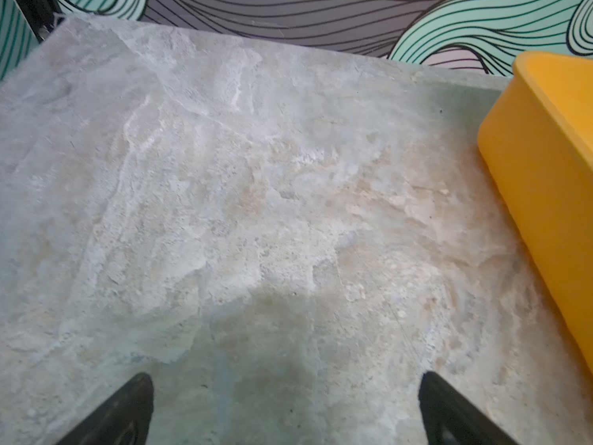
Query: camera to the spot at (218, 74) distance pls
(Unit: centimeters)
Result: 27.8cm.
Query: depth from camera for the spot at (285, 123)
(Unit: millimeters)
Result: 251mm.
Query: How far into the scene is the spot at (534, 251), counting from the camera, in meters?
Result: 0.200m.
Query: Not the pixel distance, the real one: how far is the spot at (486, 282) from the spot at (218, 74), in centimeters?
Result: 29.5cm.
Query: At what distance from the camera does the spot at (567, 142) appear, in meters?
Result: 0.174m.
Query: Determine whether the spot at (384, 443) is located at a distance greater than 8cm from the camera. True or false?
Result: True.
